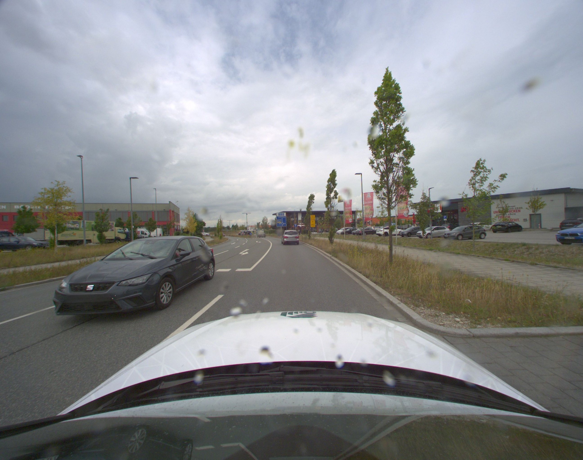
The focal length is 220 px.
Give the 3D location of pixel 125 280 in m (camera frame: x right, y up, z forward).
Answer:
(-3.03, -0.91, 3.89)

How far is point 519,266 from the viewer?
6921mm

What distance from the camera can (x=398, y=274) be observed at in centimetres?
595

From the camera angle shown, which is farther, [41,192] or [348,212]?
[348,212]

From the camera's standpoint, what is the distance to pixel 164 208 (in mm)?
74275

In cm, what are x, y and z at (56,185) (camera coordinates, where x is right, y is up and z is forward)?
(-1709, 302, 1559)

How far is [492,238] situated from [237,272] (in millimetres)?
25303

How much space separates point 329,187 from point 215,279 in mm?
14063

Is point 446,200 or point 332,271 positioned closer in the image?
point 332,271

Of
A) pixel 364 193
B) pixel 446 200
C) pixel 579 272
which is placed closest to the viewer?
pixel 579 272

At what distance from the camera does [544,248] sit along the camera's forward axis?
13.5m

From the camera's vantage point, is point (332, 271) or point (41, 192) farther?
point (41, 192)

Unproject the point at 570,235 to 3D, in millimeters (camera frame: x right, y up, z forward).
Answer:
(16451, -381, 13061)

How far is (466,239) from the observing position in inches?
878

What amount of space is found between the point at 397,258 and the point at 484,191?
1127 cm

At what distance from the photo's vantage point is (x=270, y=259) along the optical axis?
11.7m

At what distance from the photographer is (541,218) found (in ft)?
110

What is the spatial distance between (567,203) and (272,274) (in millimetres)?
46900

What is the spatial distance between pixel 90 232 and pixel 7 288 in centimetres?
2945

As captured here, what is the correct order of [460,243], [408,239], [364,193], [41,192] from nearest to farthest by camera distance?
[41,192] → [460,243] → [408,239] → [364,193]

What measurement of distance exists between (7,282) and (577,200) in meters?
58.6

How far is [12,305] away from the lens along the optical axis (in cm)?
515

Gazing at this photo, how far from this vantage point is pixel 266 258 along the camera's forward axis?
12063mm
